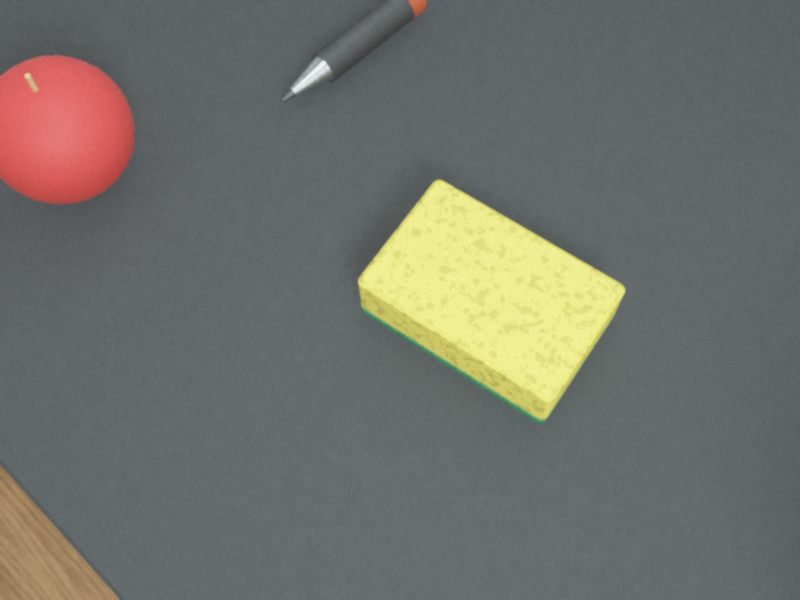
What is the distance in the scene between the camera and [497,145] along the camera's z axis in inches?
20.13

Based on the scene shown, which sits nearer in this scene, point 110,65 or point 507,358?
point 507,358

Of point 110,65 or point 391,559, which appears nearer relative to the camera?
point 391,559

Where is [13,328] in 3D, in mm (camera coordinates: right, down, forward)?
(-183, 14, 472)

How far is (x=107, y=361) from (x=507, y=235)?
195mm

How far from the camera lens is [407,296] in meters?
0.44

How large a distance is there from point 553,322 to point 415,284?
0.206 feet

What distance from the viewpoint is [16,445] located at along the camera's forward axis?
44.8 cm

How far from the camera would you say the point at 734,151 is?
20.00 inches

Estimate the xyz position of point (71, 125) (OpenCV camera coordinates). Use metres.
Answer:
(-0.148, -0.079, 0.449)

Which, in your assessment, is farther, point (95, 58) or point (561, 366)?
point (95, 58)

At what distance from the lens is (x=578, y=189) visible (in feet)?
1.64

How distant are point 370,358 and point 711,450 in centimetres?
15.9

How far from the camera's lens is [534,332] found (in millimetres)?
431

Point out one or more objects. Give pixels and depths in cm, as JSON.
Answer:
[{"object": "sponge", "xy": [489, 299], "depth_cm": 43.8}]

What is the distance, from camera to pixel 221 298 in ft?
1.57

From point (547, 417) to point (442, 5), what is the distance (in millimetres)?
243

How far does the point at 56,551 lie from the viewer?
1.33m
